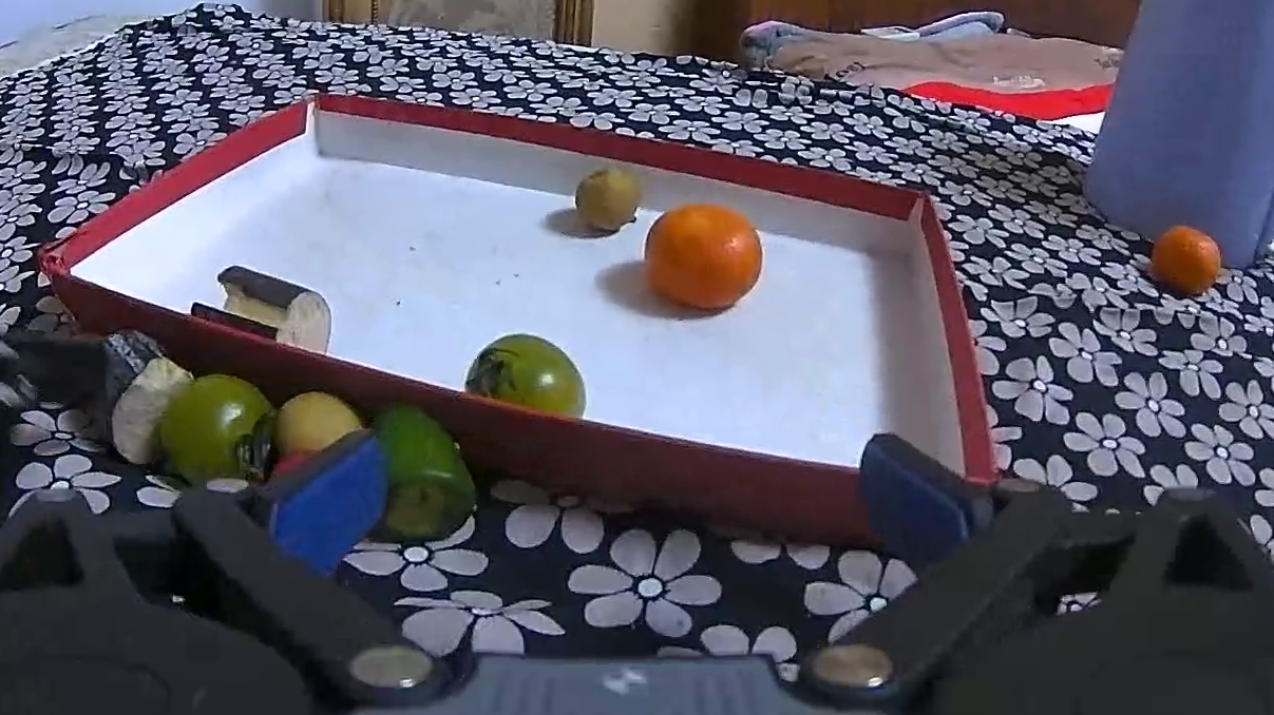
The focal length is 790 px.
Q1. Which is closer to where the photo was taken from, the blue jug at (1200, 141) or the small orange at (701, 251)?
A1. The small orange.

Q2. How wide is the small orange at (701, 251), for grasping purposes?
A2. 4.5 cm.

Q3. How far are the tray at (432, 223) and the small orange at (701, 251) from each other?
A3. 13.1 cm.

